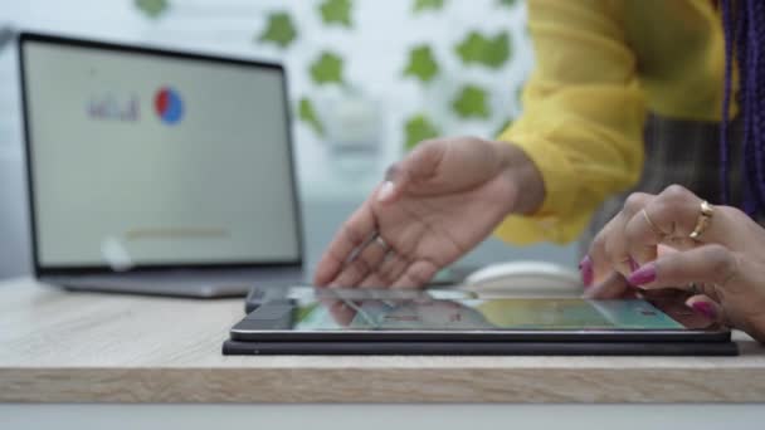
<question>What's your best estimate of how long the tablet case is?
(a) 25.0 cm
(b) 13.1 cm</question>
<answer>a</answer>
<question>wondering how long the tablet is
(a) 39.8 cm
(b) 24.9 cm</question>
<answer>b</answer>
<question>how far between the laptop @ (156,169) and the tablet case @ (483,347)
(a) 49.3 cm
(b) 79.6 cm</question>
<answer>a</answer>
